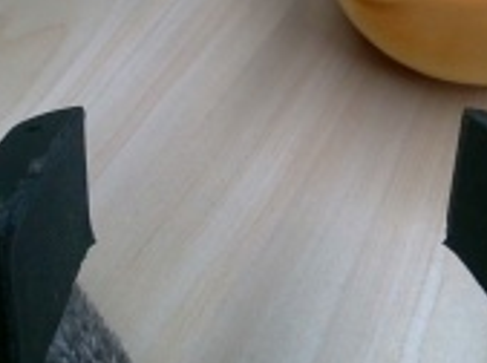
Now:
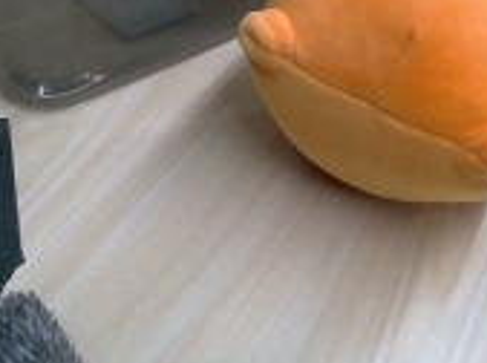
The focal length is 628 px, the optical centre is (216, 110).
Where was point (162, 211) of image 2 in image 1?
[177, 126]
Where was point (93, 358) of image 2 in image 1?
[109, 302]
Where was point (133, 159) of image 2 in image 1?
[140, 65]
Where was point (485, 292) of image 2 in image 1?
out of view
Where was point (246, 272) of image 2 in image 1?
[277, 194]
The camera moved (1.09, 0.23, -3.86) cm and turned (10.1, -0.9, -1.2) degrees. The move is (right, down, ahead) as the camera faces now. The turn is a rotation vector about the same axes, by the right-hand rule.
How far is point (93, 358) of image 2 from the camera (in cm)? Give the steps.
Match in image 1: (109, 302)
Lens distortion: small
Without the rotation = (109, 302) rotated by (-10.1, 0.9, 1.2) degrees = (106, 428)
Parallax in y = 428 - 358 = 70 px
Pixels from centre = 428 - 110 = 318 px
Depth = (focal length * move down - pixels from centre * move ahead) / parallax = (628 * 0.23 - 318 * (-3.86)) / 70 = (144.44 - (-1227.48)) / 70 = 1371.92 / 70 = 19.6 cm
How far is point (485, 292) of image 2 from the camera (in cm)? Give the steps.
Match in image 1: out of view, so can't triangulate
Depth: about 24.2 cm
